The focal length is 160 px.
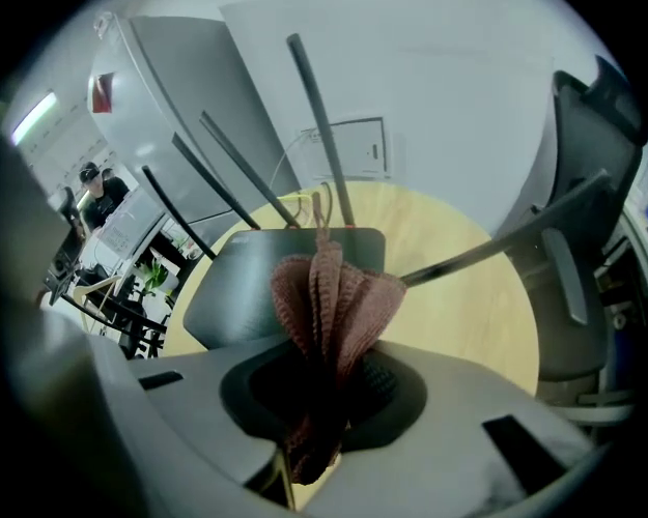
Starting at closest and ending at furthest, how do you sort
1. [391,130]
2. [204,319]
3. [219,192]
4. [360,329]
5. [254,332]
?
[360,329], [254,332], [204,319], [219,192], [391,130]

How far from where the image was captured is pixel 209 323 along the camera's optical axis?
0.520ft

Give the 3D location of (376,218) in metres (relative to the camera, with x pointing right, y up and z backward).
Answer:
(0.084, 0.065, -0.236)

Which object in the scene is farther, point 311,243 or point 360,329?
point 311,243

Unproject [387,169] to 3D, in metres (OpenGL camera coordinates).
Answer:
(0.215, 0.305, -0.464)

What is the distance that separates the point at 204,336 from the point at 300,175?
0.686 m

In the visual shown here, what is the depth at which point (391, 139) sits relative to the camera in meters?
0.375

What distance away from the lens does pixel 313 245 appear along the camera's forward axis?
0.181 metres

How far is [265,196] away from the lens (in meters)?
0.188

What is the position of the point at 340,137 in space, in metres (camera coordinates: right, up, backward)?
(0.052, 0.394, -0.425)

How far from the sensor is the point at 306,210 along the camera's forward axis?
29.7cm

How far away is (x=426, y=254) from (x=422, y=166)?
413mm

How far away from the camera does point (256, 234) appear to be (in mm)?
225

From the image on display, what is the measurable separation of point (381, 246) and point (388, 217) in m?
0.105

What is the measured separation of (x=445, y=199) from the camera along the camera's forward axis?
460 mm

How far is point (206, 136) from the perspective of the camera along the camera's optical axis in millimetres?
360

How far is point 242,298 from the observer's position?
167mm

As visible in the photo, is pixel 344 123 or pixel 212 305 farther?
pixel 344 123

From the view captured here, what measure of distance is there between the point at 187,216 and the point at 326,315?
2.795 feet

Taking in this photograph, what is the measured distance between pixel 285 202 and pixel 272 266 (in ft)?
0.712

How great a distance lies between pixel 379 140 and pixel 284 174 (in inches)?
23.71

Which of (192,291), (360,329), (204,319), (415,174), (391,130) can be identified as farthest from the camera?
(415,174)

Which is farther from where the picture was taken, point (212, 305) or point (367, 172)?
point (367, 172)
